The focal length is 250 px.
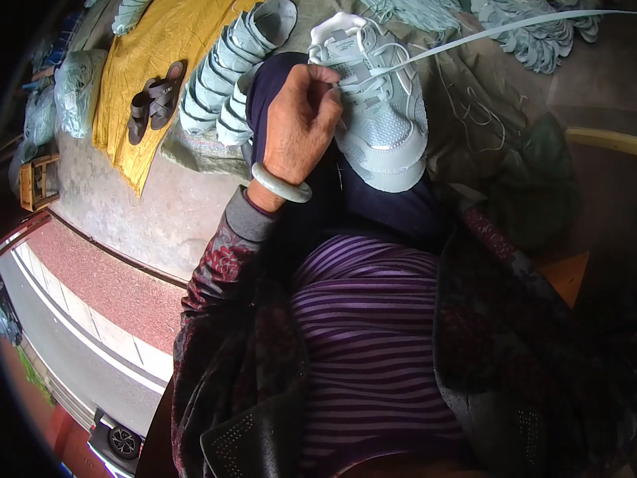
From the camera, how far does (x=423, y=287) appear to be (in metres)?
0.244

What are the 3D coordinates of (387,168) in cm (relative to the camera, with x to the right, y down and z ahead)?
(7.9, -8.3, 27.0)

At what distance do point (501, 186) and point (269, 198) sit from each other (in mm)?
771

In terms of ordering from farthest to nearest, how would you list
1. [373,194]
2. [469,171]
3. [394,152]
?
[469,171], [373,194], [394,152]

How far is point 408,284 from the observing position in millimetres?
249

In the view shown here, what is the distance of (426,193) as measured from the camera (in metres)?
0.313

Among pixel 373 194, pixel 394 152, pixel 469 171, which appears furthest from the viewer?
pixel 469 171

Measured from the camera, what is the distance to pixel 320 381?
175mm

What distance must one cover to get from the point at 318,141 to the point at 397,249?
17.7cm

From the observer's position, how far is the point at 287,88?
20.3cm

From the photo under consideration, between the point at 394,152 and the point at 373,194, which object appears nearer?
the point at 394,152

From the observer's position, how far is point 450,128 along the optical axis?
64.5 cm

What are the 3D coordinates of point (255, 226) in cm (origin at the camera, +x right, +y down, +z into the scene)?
(-6.7, -1.2, 25.2)

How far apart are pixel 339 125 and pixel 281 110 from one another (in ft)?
0.336

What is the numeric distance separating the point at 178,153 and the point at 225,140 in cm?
22.7

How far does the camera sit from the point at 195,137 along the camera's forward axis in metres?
0.673

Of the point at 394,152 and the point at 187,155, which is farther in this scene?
the point at 187,155

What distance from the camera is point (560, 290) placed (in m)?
0.427

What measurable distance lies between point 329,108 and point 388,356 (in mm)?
234

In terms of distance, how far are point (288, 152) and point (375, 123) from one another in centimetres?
10.3

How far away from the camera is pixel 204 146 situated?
696 mm

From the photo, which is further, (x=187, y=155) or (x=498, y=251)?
(x=187, y=155)

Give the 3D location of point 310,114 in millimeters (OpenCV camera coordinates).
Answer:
(-12, -120, 217)
